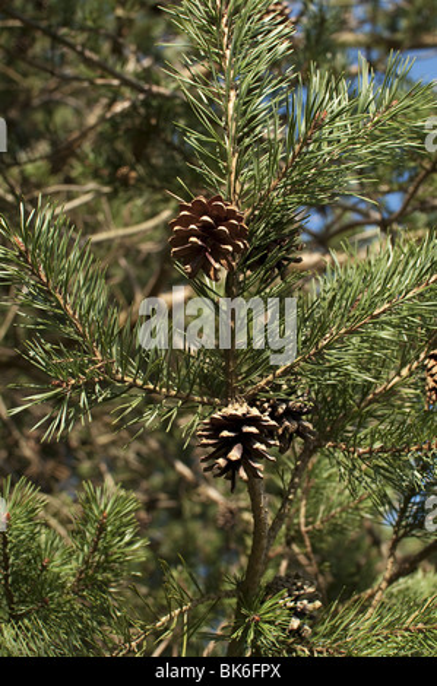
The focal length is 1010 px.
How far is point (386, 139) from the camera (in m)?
0.640
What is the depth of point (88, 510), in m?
0.704
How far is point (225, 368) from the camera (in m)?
0.622
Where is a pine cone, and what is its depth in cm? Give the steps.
Pixel: (237, 442)
Edges: (224, 476), (252, 407)
Size in pixels = √((252 − 224)² + (476 − 407)²) = 74 px
Physical size ≈ 4.3 cm
Distance = focal length × physical size / size in pixels = 1010 × 4.3 / 74 = 58.7 cm
